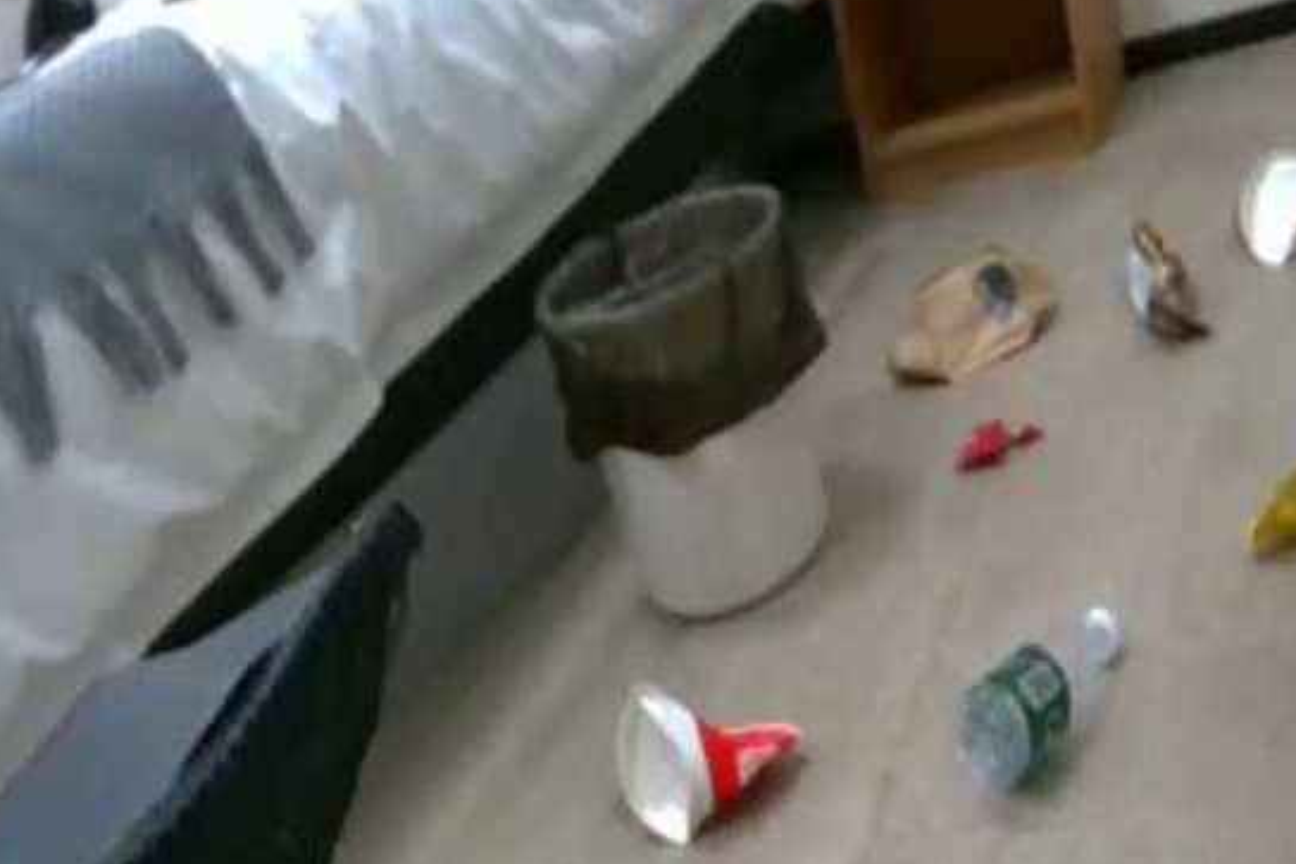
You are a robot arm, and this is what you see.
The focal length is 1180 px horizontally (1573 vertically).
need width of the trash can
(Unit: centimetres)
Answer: 21.8cm.
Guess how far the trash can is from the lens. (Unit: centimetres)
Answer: 102.5cm.
